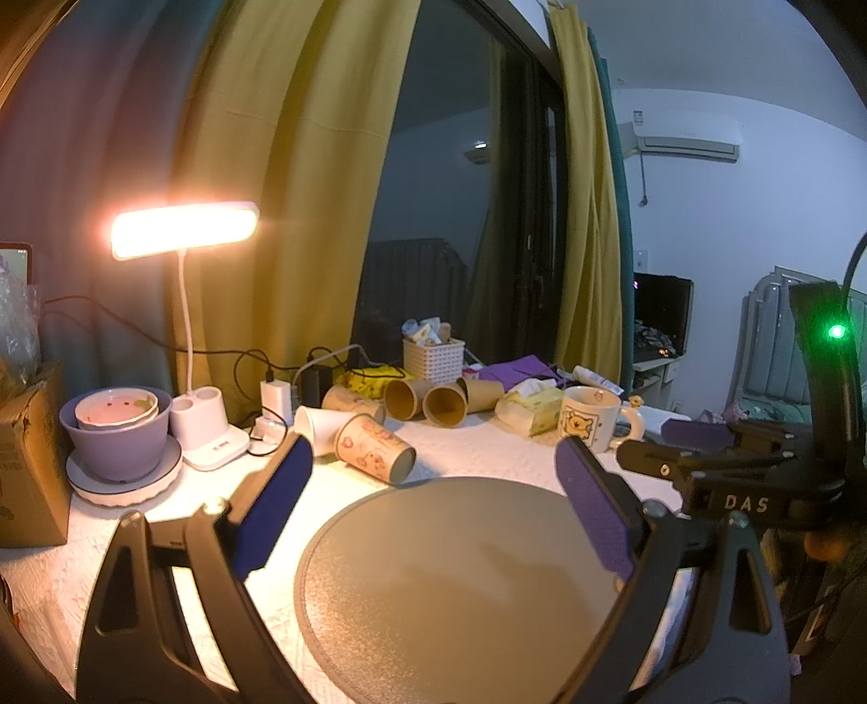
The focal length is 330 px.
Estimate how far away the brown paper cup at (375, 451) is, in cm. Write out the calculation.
Real size ≈ 9.9 cm
Edges: (341, 428), (408, 473)
Size in the image = √((408 - 341)² + (473 - 428)²) = 81 px
Depth = focal length · real size / size in the image = 330 · 9.9 / 81 = 40.3 cm
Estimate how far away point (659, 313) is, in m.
1.64
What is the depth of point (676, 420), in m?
0.19
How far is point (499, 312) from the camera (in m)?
1.33
